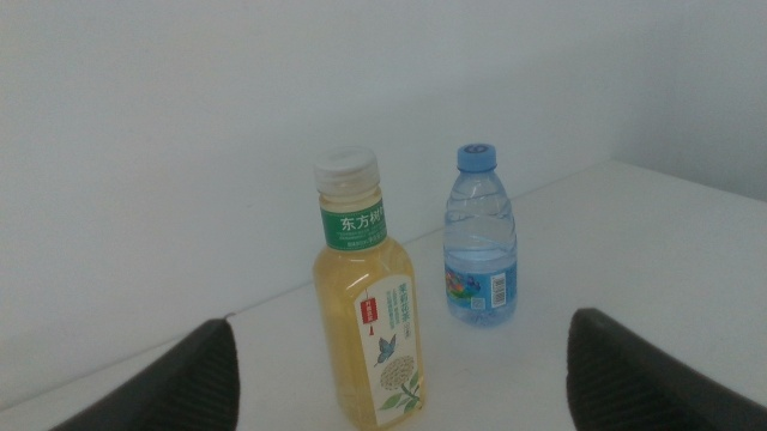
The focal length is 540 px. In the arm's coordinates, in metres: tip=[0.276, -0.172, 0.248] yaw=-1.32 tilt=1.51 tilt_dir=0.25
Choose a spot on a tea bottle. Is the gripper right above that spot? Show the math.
Tea bottle: at (364, 313)
Where the gripper would land: below the picture
Gap right in the picture: about -0.026 m
Gap up in the picture: about 0.193 m
Picture right, in the arm's axes = (cos(yaw), sin(yaw)) = (cos(-1.32), sin(-1.32)) = (0.248, -0.969)
Picture up, in the arm's axes = (-sin(yaw), cos(yaw)) = (0.969, 0.248)
Move = gap right * picture right + gap up * picture up = -0.026 * (0.248, -0.969) + 0.193 * (0.969, 0.248) = (0.181, 0.073) m
Goal = tip + move = (0.276, -0.172) + (0.181, 0.073) = (0.457, -0.099) m
Length of the move = sqrt(0.181^2 + 0.073^2) = 0.195 m
Lined up (within 0.02 m)? 0.195 >= 0.02, so no
